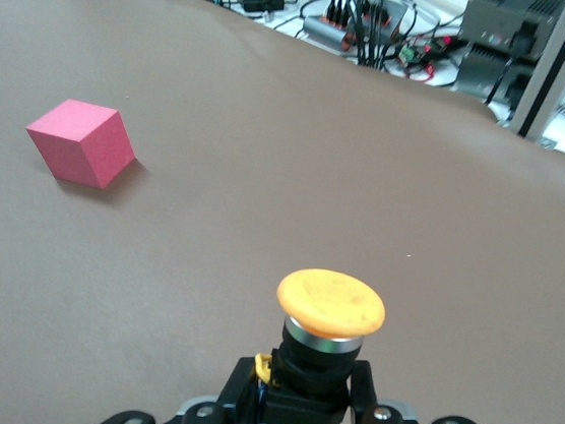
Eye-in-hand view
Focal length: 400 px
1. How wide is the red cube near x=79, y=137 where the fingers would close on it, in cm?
About 8.5 centimeters across.
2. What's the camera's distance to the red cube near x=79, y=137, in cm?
Around 36.4 centimeters.
